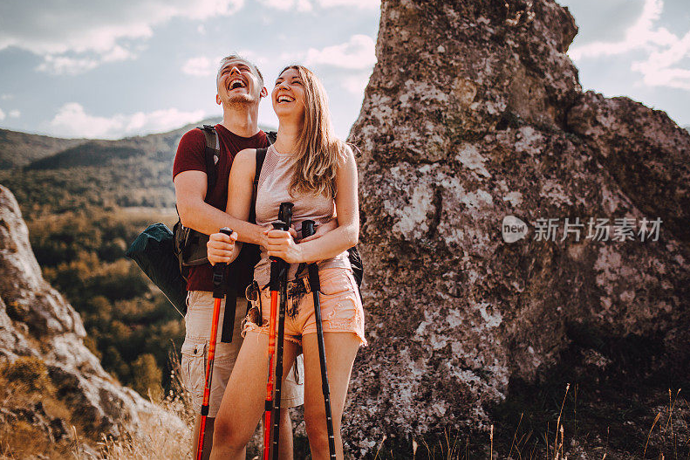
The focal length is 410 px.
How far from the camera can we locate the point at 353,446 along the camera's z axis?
3183 mm

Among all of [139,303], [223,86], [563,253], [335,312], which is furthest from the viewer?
[139,303]

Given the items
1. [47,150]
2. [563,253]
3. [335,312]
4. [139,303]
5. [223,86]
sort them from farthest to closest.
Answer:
[47,150] > [139,303] > [563,253] > [223,86] > [335,312]

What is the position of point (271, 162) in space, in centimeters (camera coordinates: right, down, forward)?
(-44, -41, 251)

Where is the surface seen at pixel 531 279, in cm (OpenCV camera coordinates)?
(176, 47, 391)

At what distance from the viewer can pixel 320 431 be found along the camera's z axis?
219 cm

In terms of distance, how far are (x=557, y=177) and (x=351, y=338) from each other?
3.04 m

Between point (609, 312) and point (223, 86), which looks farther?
point (609, 312)

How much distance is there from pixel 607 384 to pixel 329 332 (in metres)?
3.17

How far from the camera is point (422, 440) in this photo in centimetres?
320

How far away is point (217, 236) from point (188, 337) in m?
0.92

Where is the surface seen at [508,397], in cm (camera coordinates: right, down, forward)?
(139, 143, 354)

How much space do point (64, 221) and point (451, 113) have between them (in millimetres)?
62881

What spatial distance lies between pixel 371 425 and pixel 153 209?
69097 millimetres

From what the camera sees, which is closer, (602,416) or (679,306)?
(602,416)

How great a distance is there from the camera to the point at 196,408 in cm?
271

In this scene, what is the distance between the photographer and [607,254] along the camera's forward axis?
4.34 meters

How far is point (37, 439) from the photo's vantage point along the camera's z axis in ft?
14.7

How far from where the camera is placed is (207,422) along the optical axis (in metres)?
2.59

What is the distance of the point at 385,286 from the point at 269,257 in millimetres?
1656

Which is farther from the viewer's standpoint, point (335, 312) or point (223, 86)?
point (223, 86)

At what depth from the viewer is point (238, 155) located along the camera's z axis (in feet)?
8.33

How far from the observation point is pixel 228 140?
2.85 meters
